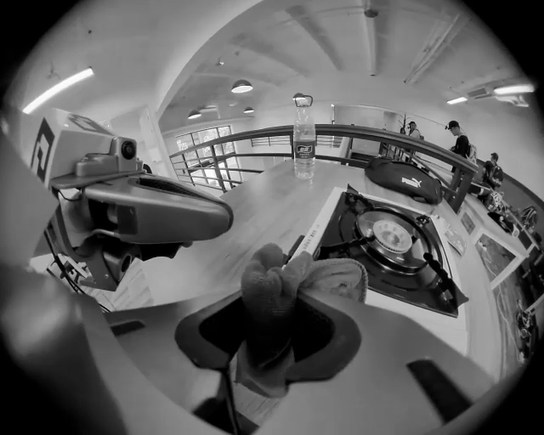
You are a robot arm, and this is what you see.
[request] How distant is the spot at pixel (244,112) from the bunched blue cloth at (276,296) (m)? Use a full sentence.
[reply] The distance of the bunched blue cloth at (276,296) from the spot at pixel (244,112) is about 7.24 meters.
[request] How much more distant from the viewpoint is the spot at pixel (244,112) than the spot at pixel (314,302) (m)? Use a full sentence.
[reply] The distance from the camera to the spot at pixel (244,112) exceeds that to the spot at pixel (314,302) by 4.82 meters.
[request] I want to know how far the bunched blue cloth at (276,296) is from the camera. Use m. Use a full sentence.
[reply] From the lens, the bunched blue cloth at (276,296) is about 0.08 meters away.
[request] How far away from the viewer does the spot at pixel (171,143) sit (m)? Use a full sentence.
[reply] Looking through the camera, the spot at pixel (171,143) is about 3.68 meters away.
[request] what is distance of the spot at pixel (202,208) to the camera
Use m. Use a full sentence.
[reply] Looking through the camera, the spot at pixel (202,208) is about 0.08 meters away.
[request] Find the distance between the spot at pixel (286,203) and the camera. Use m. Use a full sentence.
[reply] The spot at pixel (286,203) appears at a camera distance of 0.40 meters.
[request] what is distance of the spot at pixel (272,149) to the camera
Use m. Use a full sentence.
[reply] The spot at pixel (272,149) is at a depth of 5.69 meters.
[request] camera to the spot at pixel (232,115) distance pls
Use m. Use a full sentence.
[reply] The range from the camera to the spot at pixel (232,115) is 4.62 meters.
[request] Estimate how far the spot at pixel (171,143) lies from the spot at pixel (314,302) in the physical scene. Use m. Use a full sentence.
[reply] A string stretched from the spot at pixel (314,302) to the spot at pixel (171,143) would measure 6.12 meters.
